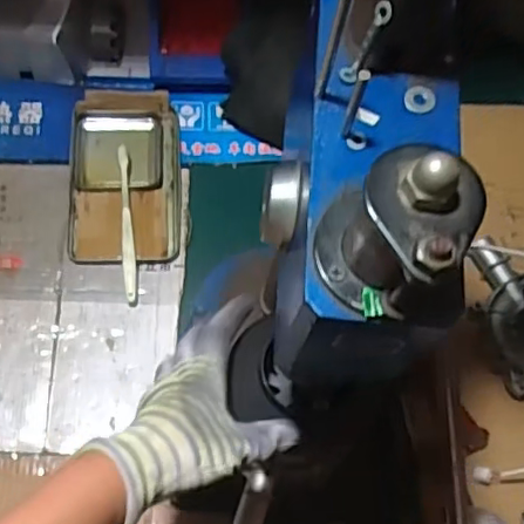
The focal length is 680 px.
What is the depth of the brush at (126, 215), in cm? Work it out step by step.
Opposite edges: (123, 144), (131, 305)
Actual size parallel to the image plane ≈ 17.0 cm
Apparent size = √((131 - 123)² + (305 - 144)²) = 161 px
Distance = focal length · actual size / apparent size = 680 · 17.0 / 161 = 71.8 cm
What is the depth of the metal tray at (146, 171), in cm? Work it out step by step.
Opposite edges: (118, 106), (118, 262)
Actual size parallel to the image plane ≈ 16.8 cm
Apparent size = 262 - 106 = 156 px
Distance = focal length · actual size / apparent size = 680 · 16.8 / 156 = 73.2 cm
